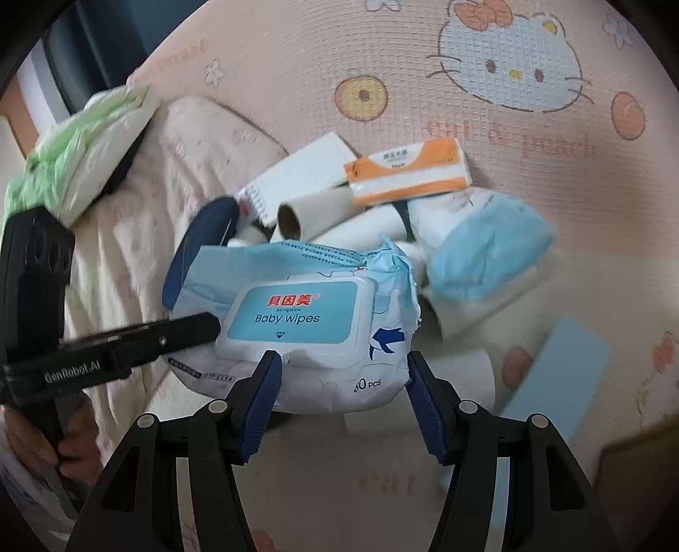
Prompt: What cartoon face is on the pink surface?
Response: A white Hello Kitty face

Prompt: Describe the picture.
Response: A gripper's two jaws are at a pack of baby wipes, with white rolls, an orange-and-white pack and other items piled behind it on a pink cartoon-patterned surface.

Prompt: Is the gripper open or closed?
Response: The gripper is open, with its two jaws spread apart.

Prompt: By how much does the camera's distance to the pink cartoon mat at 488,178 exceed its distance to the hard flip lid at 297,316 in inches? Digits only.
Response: 5.7

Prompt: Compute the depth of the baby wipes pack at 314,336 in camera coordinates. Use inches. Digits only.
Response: 4.6

